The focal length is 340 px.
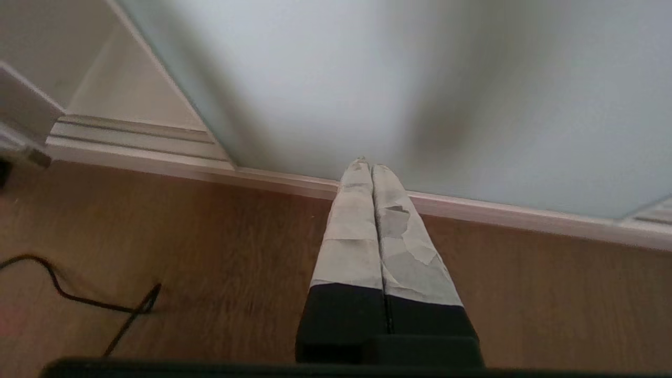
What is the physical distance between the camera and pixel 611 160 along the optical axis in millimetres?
515

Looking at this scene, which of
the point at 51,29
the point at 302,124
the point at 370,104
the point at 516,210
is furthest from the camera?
the point at 51,29

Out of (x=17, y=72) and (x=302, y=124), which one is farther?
(x=17, y=72)

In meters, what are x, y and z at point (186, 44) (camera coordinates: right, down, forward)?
(-0.208, -0.203, 0.469)

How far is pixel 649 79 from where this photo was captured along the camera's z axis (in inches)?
14.60

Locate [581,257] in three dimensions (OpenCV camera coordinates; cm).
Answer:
(58.1, 16.0, 77.3)

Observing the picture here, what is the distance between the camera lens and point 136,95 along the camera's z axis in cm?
90.6

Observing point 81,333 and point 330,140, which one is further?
point 81,333

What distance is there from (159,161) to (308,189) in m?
0.385

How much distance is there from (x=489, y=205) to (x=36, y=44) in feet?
3.676

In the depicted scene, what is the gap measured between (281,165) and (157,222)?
362 millimetres

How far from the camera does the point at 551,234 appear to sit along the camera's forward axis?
2.609 ft

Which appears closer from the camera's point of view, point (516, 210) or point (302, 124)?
point (302, 124)

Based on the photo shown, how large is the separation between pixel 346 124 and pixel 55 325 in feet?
2.610

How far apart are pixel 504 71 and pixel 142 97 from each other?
88.7 centimetres

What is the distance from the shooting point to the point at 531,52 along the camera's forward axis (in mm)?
368

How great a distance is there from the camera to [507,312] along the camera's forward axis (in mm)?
733

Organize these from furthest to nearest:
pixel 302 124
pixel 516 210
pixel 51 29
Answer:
pixel 51 29 > pixel 516 210 > pixel 302 124

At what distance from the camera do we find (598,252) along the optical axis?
77.5cm

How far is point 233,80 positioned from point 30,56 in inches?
25.10

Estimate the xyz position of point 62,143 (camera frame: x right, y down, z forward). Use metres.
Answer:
(-0.705, -0.118, 0.864)

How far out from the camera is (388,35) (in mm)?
394

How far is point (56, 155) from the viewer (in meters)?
0.909
